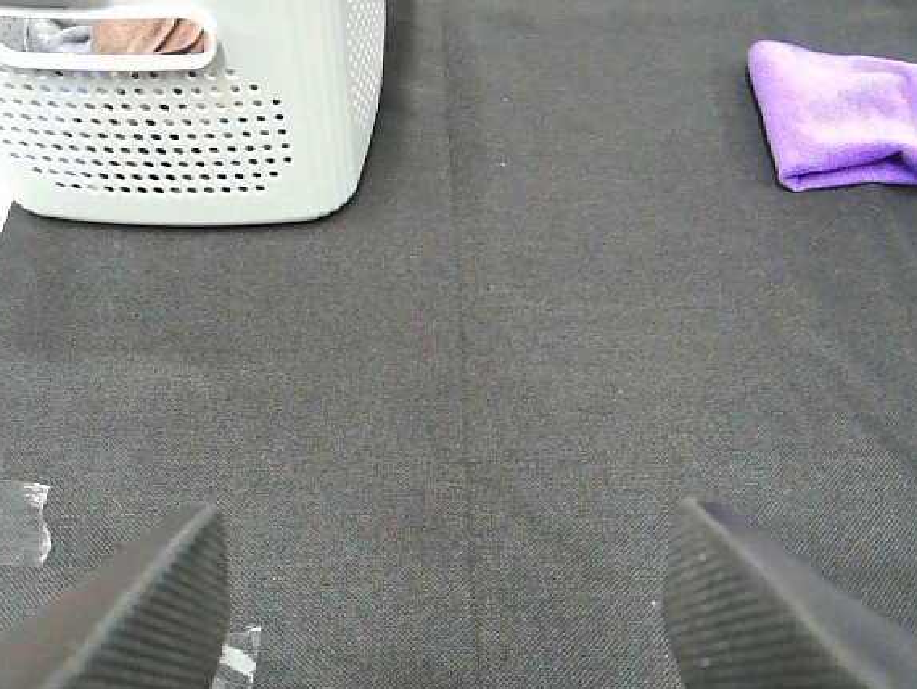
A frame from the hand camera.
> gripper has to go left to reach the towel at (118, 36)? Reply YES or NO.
YES
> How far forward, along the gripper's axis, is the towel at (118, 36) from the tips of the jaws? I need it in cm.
28.1 centimetres
